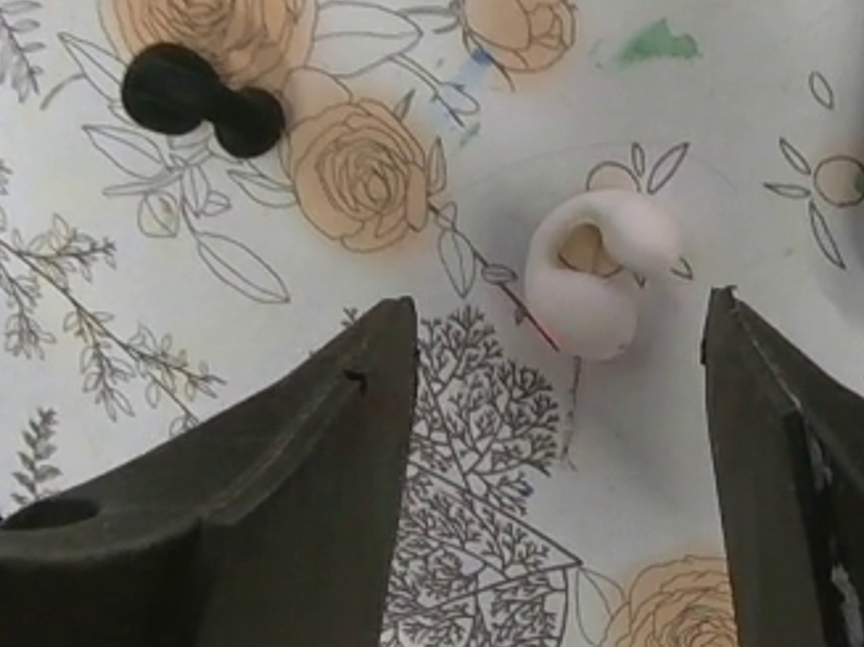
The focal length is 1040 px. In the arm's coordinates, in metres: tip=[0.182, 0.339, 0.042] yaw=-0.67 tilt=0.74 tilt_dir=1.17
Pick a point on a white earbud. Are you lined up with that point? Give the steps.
White earbud: at (587, 312)
Going straight down, the gripper lands at: (600, 278)
Error right in the image ≈ -0.002 m
Error up in the image ≈ -0.005 m
Image right, in the arm's axes = (cos(yaw), sin(yaw)) = (cos(-0.67), sin(-0.67)) = (0.784, -0.621)
Image up, in the arm's axes = (-sin(yaw), cos(yaw)) = (0.621, 0.784)
Move = error right * image right + error up * image up = -0.002 * (0.784, -0.621) + (-0.005) * (0.621, 0.784) = (-0.005, -0.003) m
Goal = tip + move = (0.182, 0.339) + (-0.005, -0.003) = (0.177, 0.336) m
Distance to move = sqrt((-0.005)^2 + (-0.003)^2) = 0.006 m
Lined up (within 0.02 m)? 0.006 < 0.02, so yes
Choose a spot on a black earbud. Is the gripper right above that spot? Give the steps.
Black earbud: at (173, 88)
Going straight down, the gripper lands at: (600, 278)
Error right in the image ≈ -0.065 m
Error up in the image ≈ 0.032 m
Image right, in the arm's axes = (cos(yaw), sin(yaw)) = (cos(-0.67), sin(-0.67)) = (0.784, -0.621)
Image up, in the arm's axes = (-sin(yaw), cos(yaw)) = (0.621, 0.784)
Move = error right * image right + error up * image up = -0.065 * (0.784, -0.621) + 0.032 * (0.621, 0.784) = (-0.031, 0.065) m
Goal = tip + move = (0.182, 0.339) + (-0.031, 0.065) = (0.151, 0.404) m
Distance to move = sqrt((-0.031)^2 + 0.065^2) = 0.072 m
Lined up (within 0.02 m)? 0.072 >= 0.02, so no
